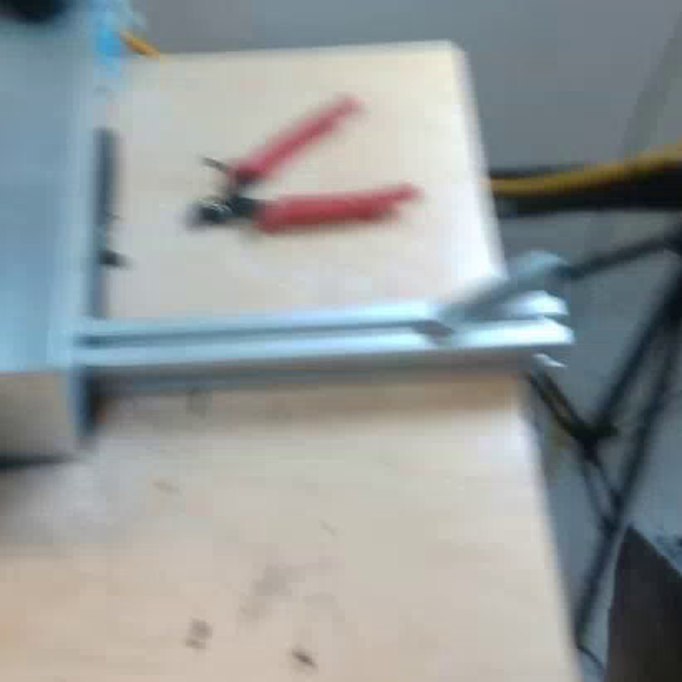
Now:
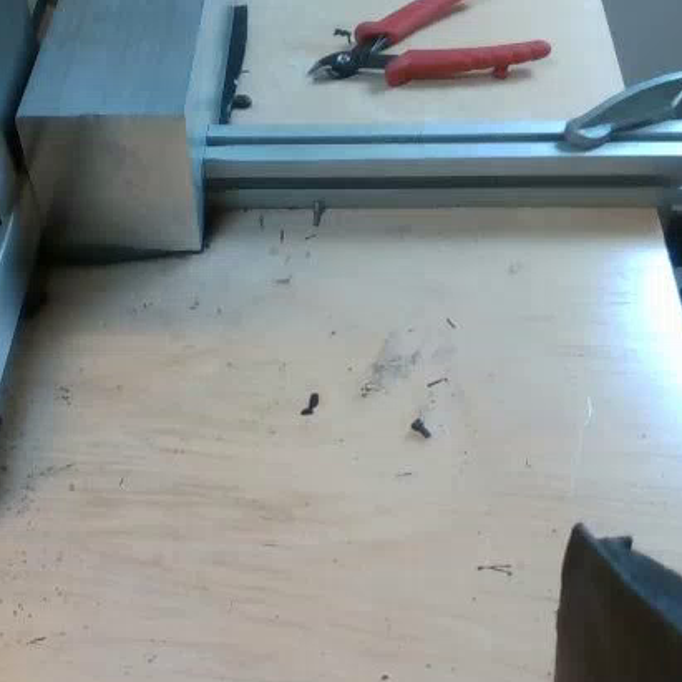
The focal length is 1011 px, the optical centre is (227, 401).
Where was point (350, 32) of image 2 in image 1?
[220, 165]
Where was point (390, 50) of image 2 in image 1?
[260, 192]
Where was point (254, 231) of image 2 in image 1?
[136, 423]
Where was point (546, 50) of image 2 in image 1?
[412, 192]
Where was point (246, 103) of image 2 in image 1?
[120, 262]
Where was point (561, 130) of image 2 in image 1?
[426, 315]
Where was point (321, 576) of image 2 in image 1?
out of view
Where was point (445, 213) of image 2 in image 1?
[318, 392]
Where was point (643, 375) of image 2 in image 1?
[506, 583]
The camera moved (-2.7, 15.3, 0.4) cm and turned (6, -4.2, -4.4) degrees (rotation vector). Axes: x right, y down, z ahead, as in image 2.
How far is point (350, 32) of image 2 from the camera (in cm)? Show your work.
In image 1: (220, 165)
Lens distortion: small
Without the rotation = (220, 165) rotated by (-6, 4.2, 4.4) degrees = (307, 277)
Shift in y = 277 − 32 = 245 px
Pixels from centre = 277 − 401 = -124 px
Depth = (focal length × move down − pixels from centre × move ahead) / shift = (1011 × 15.3 − (-124) × 0.4) / 245 = (15468.3 − (-49.6)) / 245 = 15517.9 / 245 = 63.3 cm
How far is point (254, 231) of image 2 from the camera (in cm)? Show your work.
In image 1: (136, 423)
Lens distortion: small
Without the rotation = (136, 423) rotated by (-6, 4.2, 4.4) degrees = (204, 525)
Shift in y = 525 − 231 = 294 px
Pixels from centre = 525 − 401 = 124 px
Depth = (focal length × move down − pixels from centre × move ahead) / shift = (1011 × 15.3 − 124 × 0.4) / 294 = (15468.3 − 49.6) / 294 = 15418.7 / 294 = 52.4 cm
